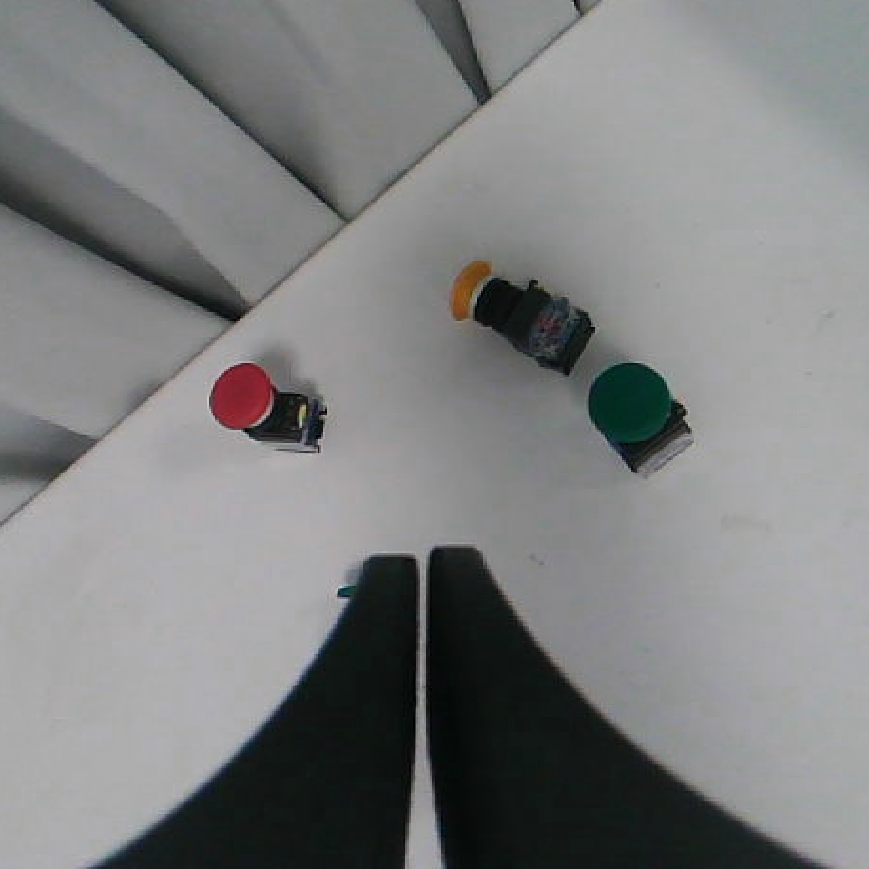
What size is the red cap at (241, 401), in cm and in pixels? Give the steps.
Real size ≈ 3.7 cm
Endpoints: (241, 364), (241, 428)
Apparent size = 428 - 364 = 64 px
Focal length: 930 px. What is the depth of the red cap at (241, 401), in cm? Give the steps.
Depth = focal length · real size / apparent size = 930 · 3.7 / 64 = 53.8 cm
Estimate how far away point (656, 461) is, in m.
0.489
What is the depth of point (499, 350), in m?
0.557
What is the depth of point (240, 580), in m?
0.576
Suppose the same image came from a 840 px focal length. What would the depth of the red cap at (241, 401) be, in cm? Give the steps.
Depth = focal length · real size / apparent size = 840 · 3.7 / 64 = 48.6 cm
